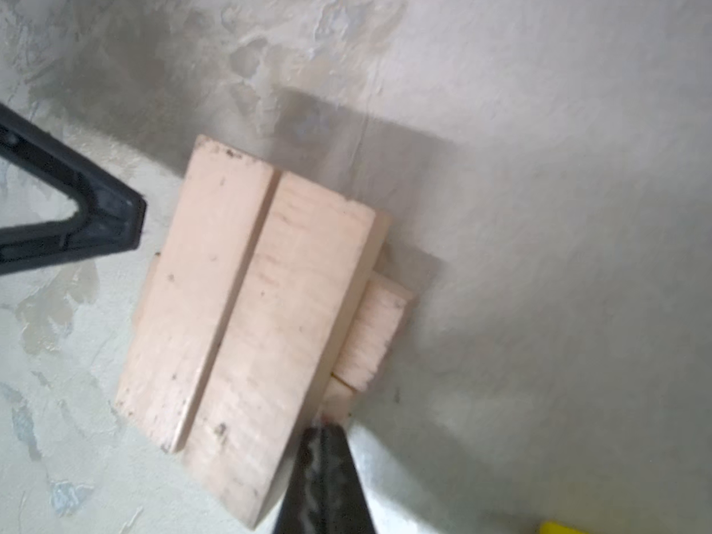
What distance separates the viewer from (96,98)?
5.77 inches

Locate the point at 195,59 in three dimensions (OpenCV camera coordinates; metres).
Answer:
(-0.058, -0.070, 0.129)

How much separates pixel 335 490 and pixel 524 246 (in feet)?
0.218

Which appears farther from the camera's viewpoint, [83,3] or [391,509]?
[83,3]

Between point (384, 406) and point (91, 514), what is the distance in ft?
0.432

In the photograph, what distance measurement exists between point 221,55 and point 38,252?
0.266ft

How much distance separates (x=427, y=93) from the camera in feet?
0.341

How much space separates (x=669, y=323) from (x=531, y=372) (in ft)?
0.096

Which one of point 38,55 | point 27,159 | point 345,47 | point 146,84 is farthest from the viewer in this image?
point 38,55

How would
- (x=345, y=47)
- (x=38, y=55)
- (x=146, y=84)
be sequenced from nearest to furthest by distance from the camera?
(x=345, y=47), (x=146, y=84), (x=38, y=55)

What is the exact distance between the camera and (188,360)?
0.097 m

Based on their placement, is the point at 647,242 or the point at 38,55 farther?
the point at 38,55

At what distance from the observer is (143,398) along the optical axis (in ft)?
0.336

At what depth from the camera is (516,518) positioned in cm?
10.2

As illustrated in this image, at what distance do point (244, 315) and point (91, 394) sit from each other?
10.6cm

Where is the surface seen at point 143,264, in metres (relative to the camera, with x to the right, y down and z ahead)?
(-0.080, -0.001, 0.140)

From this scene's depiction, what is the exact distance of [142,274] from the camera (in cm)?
14.0

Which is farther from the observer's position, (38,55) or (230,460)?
(38,55)

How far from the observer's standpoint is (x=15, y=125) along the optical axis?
3.10 inches

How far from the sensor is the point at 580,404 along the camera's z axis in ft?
0.317

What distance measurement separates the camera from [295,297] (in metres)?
0.086

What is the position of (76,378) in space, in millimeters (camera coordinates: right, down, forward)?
(-115, 43, 154)

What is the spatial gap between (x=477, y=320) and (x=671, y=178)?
50 millimetres
